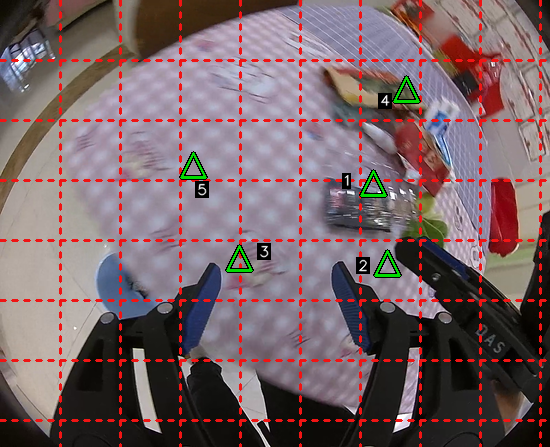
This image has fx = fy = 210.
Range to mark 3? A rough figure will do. 18 cm, roughly.
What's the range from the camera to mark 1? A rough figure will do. 25 cm from the camera.
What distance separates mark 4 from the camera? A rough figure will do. 26 cm from the camera.
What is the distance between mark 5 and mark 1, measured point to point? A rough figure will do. Roughly 21 cm in a straight line.
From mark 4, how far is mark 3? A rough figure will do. Roughly 35 cm in a straight line.
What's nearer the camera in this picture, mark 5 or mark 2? Mark 5 is nearer the lens.
